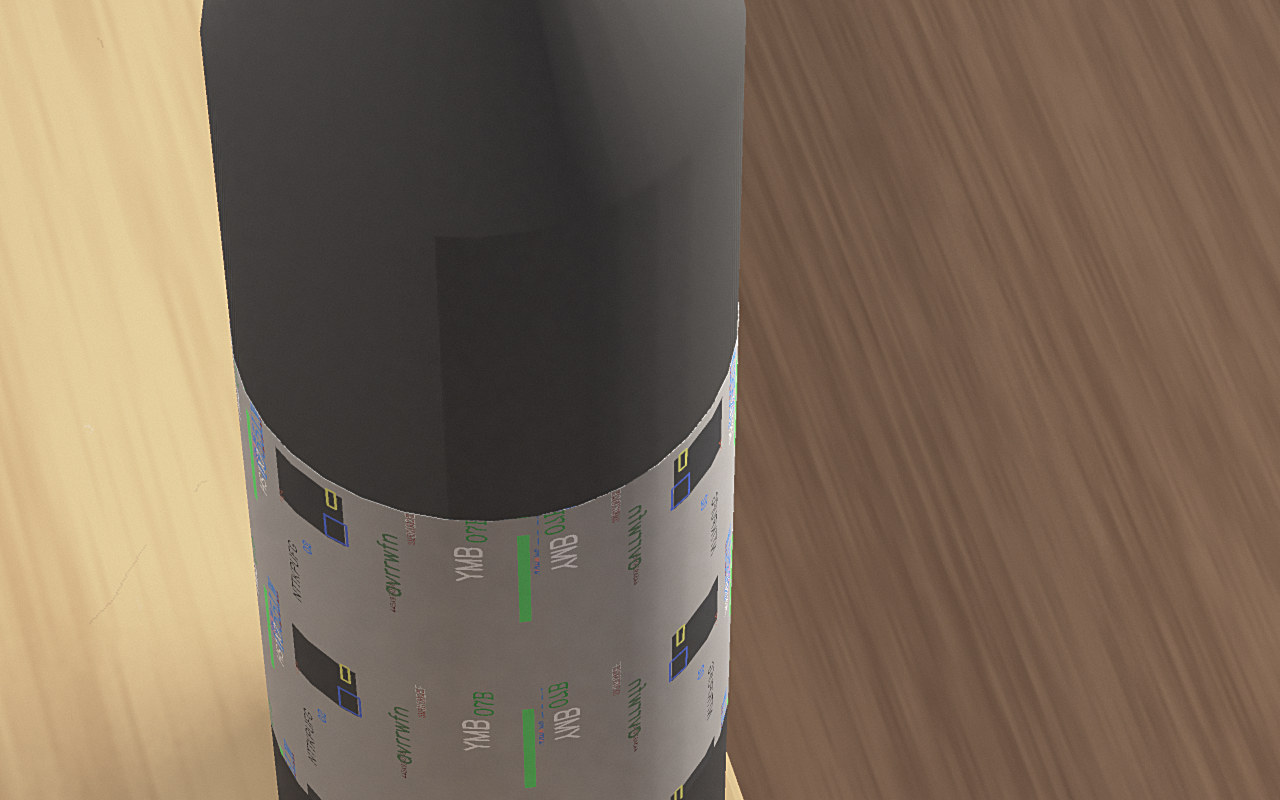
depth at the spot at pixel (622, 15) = 81.1 cm
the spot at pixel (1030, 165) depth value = 216.5 cm
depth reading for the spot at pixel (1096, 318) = 211.8 cm
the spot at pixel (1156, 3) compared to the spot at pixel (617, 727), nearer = the spot at pixel (617, 727)
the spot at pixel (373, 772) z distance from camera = 95.2 cm
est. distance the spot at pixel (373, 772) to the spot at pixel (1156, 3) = 131.4 cm
